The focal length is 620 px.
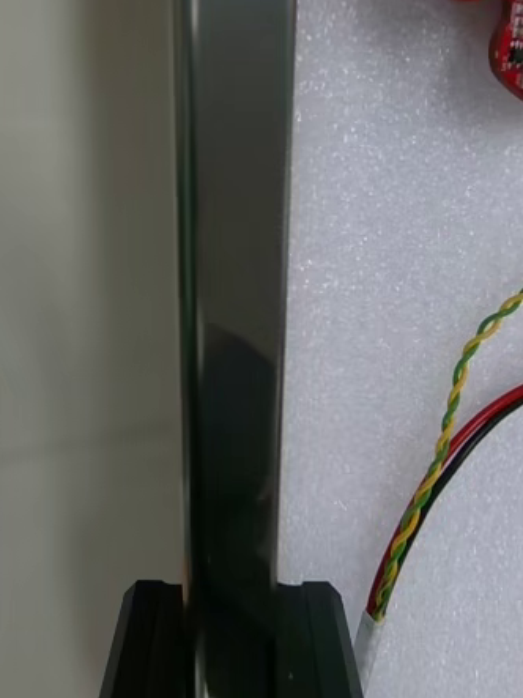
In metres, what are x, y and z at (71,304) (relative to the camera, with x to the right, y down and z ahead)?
(-0.039, -0.009, 0.125)

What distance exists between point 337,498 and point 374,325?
49 mm

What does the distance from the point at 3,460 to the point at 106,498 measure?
0.025m

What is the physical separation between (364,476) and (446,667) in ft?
0.284

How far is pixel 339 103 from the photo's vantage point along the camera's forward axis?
0.126 metres

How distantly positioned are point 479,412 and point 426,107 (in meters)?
0.082

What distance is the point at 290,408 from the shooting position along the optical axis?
0.500 feet

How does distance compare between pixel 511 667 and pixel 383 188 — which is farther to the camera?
pixel 511 667

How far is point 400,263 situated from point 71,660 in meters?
0.128

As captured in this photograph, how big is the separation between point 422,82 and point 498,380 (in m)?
0.080

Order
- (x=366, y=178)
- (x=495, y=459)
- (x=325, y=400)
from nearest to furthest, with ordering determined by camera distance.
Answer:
(x=366, y=178) < (x=325, y=400) < (x=495, y=459)

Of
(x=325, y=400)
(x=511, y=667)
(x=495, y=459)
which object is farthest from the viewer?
(x=511, y=667)

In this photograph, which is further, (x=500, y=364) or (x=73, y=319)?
(x=500, y=364)

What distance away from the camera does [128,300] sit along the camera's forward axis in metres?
0.128

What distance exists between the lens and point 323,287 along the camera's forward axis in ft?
0.466

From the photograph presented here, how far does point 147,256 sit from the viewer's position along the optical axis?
0.126 metres

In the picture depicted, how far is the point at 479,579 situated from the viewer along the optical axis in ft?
0.647

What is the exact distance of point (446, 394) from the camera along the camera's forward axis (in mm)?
165

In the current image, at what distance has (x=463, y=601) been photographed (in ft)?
0.654

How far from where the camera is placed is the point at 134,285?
0.127m

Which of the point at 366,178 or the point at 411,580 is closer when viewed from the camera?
the point at 366,178

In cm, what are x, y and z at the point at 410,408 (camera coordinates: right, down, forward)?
(3.8, 1.5, 16.3)

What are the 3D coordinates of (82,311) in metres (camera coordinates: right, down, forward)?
(-0.037, -0.008, 0.126)
